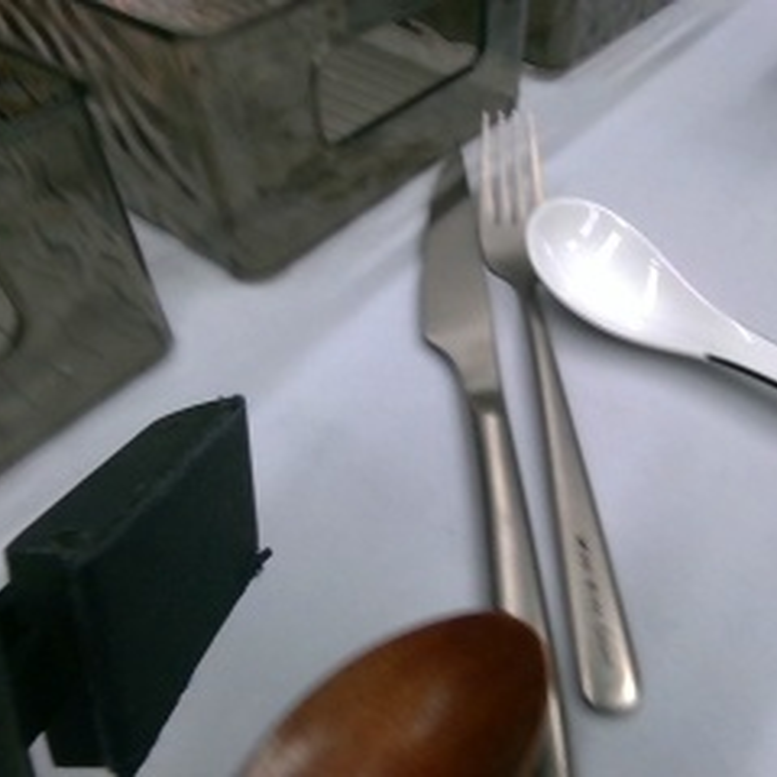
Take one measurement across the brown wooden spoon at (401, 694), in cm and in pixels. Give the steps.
Real size ≈ 4.3 cm
Opposite edges: (309, 694), (545, 694)
Size in the image = 545 - 309 = 236 px
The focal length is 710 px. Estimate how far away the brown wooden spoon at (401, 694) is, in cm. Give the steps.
Distance = focal length * real size / size in the image = 710 * 4.3 / 236 = 12.9 cm
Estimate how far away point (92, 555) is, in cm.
6.2
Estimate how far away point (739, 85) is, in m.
0.32
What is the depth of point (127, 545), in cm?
6.7
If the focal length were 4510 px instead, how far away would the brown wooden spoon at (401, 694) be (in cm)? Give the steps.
Distance = focal length * real size / size in the image = 4510 * 4.3 / 236 = 82.2 cm
